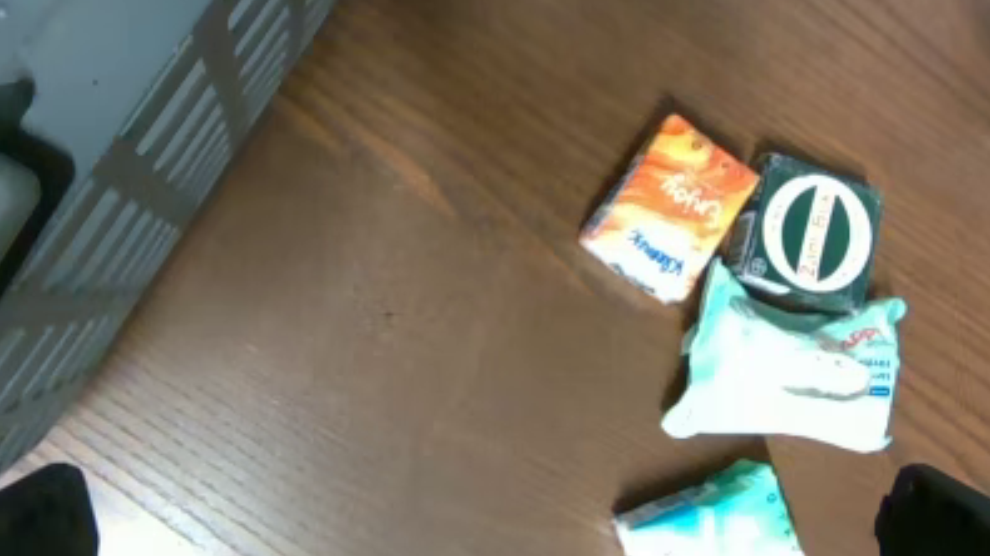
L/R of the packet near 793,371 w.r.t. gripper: right
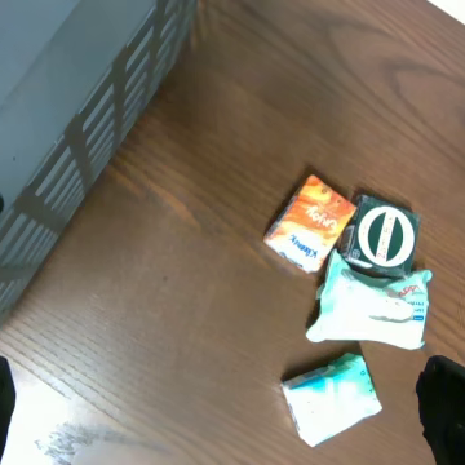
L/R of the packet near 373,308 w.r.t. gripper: right
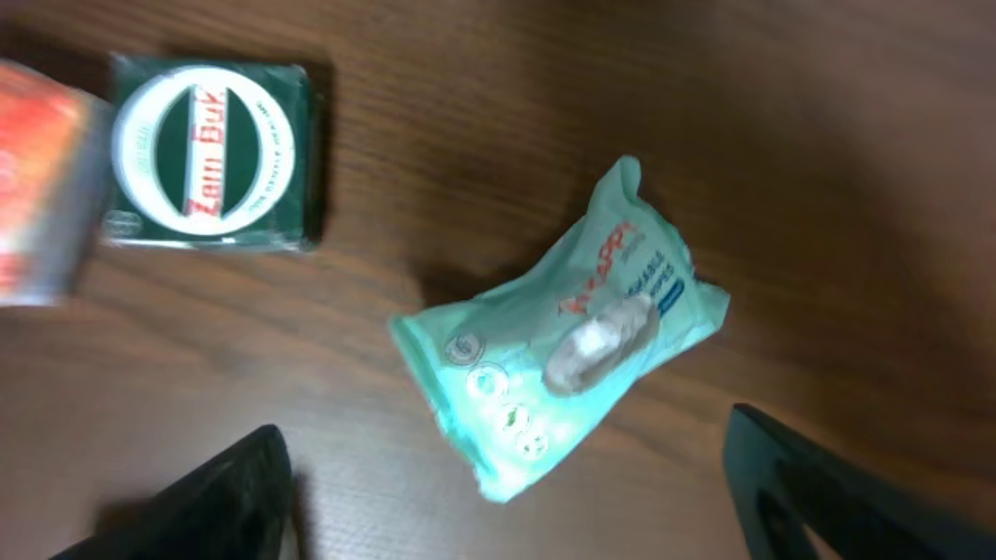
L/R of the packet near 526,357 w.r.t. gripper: right
